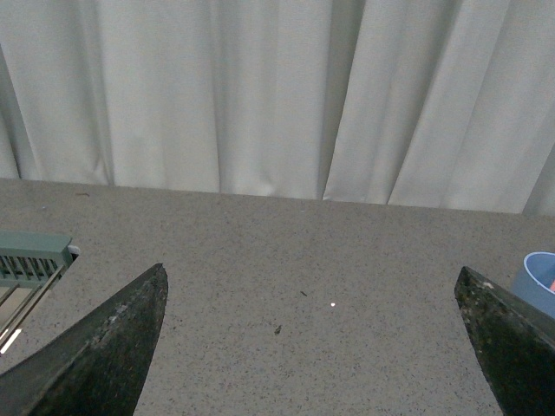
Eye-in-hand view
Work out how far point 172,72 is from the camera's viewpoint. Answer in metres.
0.545 m.
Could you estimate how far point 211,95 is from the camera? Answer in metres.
0.565 m.
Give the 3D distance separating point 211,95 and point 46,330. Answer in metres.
0.401 m.
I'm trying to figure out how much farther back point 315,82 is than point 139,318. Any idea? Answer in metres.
0.462 m.
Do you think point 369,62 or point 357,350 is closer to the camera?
Point 357,350.
